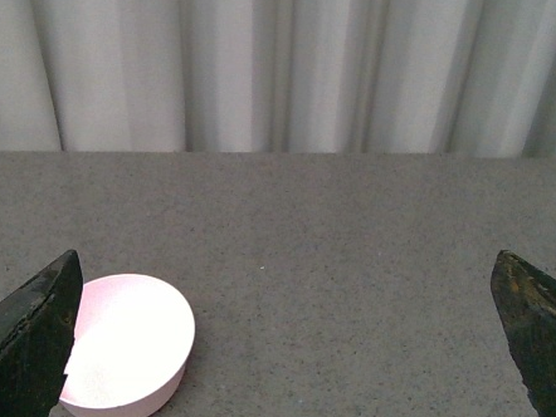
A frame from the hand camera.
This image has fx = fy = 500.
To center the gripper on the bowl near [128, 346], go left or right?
left
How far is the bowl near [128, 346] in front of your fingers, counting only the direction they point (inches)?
8 inches
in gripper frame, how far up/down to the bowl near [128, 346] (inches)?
11 inches down
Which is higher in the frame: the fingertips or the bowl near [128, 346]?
the fingertips
